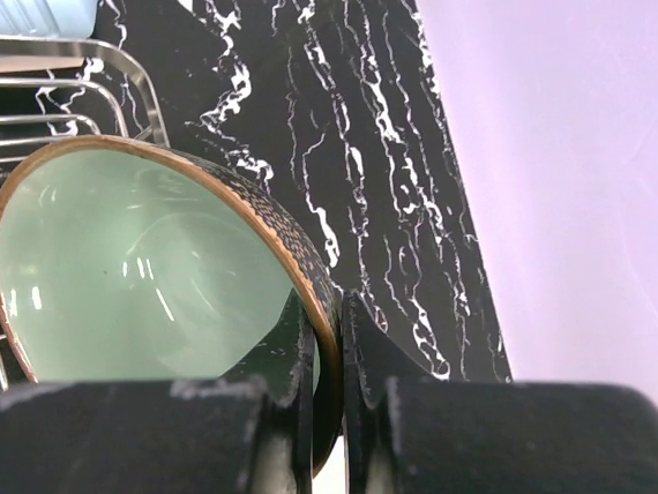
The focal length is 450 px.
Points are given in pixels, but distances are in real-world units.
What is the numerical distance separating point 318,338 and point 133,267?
8.8cm

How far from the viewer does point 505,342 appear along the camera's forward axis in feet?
1.74

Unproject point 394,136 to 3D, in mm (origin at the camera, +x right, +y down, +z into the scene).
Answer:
(66, -112, 456)

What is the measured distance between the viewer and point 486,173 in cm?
53.9

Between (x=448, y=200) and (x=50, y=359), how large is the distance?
1.364ft

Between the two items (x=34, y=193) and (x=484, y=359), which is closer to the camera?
(x=34, y=193)

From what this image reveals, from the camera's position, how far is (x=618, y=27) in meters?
0.41

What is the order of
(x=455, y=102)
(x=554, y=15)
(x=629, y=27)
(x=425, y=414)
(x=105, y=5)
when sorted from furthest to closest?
1. (x=455, y=102)
2. (x=554, y=15)
3. (x=629, y=27)
4. (x=105, y=5)
5. (x=425, y=414)

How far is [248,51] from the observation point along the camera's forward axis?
0.37m

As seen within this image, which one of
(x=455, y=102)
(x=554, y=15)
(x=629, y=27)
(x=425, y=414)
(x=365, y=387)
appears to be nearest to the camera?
(x=425, y=414)

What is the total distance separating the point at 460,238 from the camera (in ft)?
1.64

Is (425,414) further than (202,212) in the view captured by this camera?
No

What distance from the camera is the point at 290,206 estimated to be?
0.37 m

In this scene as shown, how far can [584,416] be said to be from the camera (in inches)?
1.26

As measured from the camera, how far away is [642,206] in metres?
0.43

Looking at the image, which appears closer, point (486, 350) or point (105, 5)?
point (105, 5)

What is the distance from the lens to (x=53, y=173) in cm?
13.7

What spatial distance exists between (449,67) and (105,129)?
39.4 centimetres

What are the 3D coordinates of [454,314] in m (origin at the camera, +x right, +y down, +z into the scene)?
(0.133, 0.072, 0.479)

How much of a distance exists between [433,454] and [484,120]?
546 millimetres

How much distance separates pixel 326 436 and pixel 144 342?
0.09 m

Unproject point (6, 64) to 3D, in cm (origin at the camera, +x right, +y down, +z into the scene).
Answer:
(-18.6, -10.5, 25.9)

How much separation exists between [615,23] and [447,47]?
177mm
